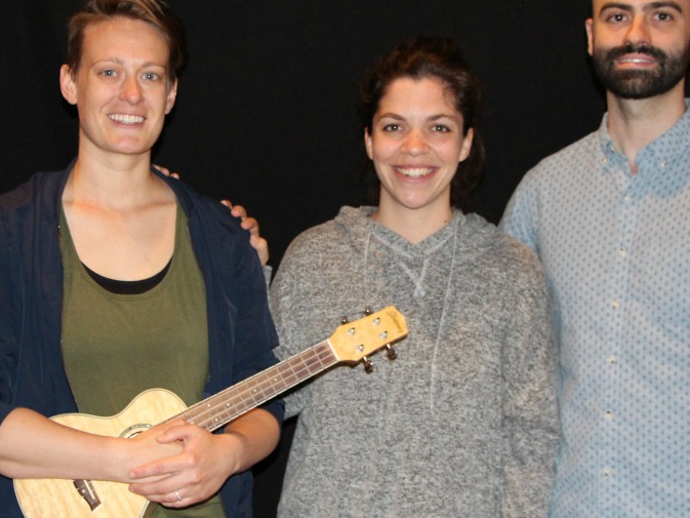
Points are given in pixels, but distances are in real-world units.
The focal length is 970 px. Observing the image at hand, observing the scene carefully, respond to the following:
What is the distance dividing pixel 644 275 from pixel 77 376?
133 cm

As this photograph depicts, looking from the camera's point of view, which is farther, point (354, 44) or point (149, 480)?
point (354, 44)

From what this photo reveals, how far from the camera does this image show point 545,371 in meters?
2.17

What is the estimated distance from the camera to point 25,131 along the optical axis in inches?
117

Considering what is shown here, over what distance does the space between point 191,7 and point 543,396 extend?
1.64 meters

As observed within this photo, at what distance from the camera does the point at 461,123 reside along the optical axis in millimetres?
2252

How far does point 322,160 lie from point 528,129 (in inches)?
25.6

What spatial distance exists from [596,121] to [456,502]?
1.51 metres

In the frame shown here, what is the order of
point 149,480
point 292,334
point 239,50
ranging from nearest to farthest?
point 149,480, point 292,334, point 239,50

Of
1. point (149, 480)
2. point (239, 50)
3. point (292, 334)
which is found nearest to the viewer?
point (149, 480)

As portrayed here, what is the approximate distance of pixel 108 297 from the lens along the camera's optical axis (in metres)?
2.02

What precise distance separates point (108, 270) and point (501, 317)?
87cm

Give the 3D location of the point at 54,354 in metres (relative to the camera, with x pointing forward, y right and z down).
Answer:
(1.97, -0.60, 0.20)

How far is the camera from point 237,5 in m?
2.99

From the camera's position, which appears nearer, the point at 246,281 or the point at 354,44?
the point at 246,281

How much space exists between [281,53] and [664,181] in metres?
1.22

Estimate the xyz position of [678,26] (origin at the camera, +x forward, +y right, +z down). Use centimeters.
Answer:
(246, 80, -56)

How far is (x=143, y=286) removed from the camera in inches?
80.8

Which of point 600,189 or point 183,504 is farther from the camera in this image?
point 600,189

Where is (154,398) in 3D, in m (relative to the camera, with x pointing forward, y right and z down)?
(2.04, -0.41, 0.30)

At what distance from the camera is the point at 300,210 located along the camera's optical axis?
3081 mm

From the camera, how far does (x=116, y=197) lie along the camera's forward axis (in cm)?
215

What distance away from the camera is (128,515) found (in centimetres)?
198
